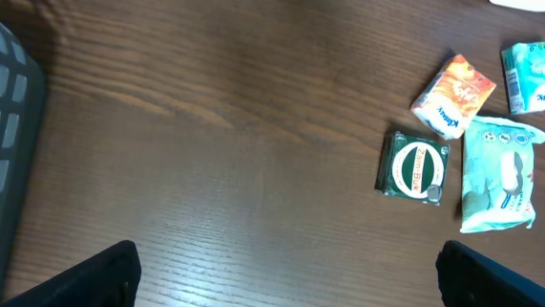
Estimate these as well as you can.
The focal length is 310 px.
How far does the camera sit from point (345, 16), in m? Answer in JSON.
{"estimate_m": 0.330}
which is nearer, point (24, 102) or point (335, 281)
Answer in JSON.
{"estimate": "point (24, 102)"}
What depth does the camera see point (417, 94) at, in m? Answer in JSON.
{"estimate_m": 0.335}
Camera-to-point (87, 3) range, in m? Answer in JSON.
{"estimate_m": 0.308}
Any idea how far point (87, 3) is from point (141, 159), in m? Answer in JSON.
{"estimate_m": 0.162}
